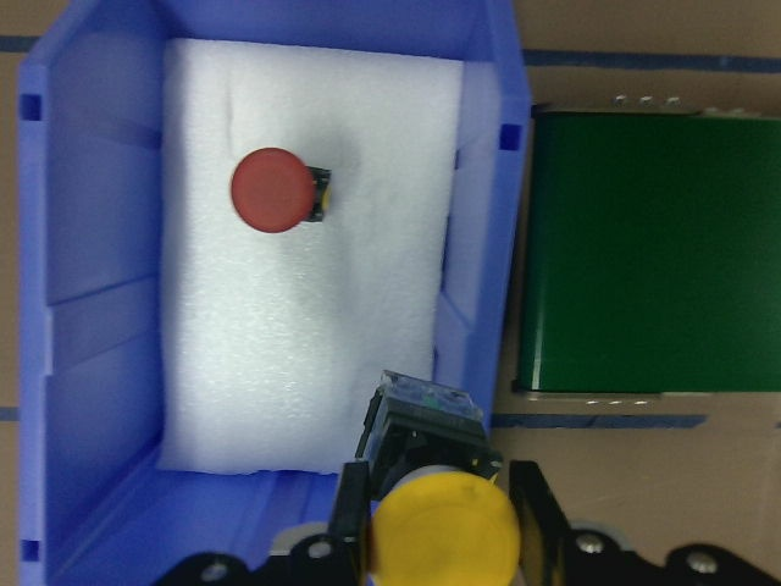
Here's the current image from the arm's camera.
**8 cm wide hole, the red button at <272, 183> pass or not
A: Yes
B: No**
A: Yes

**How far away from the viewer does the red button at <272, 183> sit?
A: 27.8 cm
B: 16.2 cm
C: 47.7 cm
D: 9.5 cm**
A: 27.8 cm

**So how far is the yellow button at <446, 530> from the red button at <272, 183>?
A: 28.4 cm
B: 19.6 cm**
B: 19.6 cm

